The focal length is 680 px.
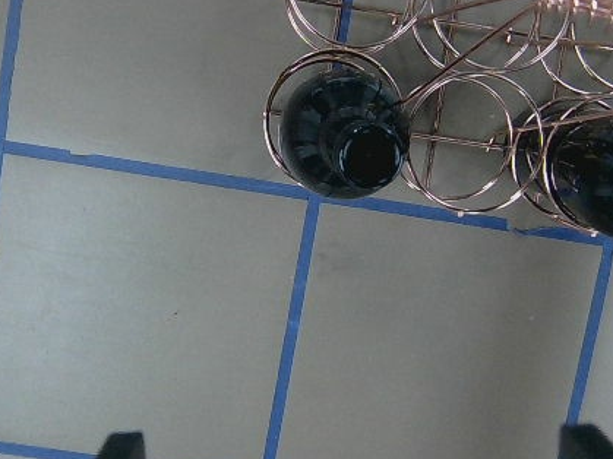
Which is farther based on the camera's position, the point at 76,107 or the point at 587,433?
the point at 76,107

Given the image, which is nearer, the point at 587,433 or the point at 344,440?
the point at 587,433

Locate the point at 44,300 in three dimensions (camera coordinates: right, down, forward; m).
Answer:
(-0.203, 0.055, 0.527)

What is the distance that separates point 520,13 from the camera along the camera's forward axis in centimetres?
50.2

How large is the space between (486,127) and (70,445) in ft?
1.348

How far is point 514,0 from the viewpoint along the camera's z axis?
503mm

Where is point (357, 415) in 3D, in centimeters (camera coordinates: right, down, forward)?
(4.1, 14.9, 55.2)

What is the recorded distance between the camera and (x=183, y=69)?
502mm

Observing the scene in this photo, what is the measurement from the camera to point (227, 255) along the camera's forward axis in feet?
1.727

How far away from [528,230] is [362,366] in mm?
170

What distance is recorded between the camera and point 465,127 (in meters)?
0.516

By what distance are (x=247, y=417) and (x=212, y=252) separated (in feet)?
0.448

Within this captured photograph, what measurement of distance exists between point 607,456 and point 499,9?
1.433 ft

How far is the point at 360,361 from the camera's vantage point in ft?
1.787

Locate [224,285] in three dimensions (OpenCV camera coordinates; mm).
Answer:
(-64, 44, 530)

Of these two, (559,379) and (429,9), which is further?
(559,379)

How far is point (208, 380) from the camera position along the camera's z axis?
543mm

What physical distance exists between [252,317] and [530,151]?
0.243 meters

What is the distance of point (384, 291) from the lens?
0.536 m

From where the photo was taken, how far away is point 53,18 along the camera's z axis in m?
0.492

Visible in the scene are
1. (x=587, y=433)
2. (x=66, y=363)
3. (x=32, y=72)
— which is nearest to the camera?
(x=587, y=433)

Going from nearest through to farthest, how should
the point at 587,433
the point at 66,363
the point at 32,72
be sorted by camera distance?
the point at 587,433 < the point at 32,72 < the point at 66,363

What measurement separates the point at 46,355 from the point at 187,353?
0.362ft
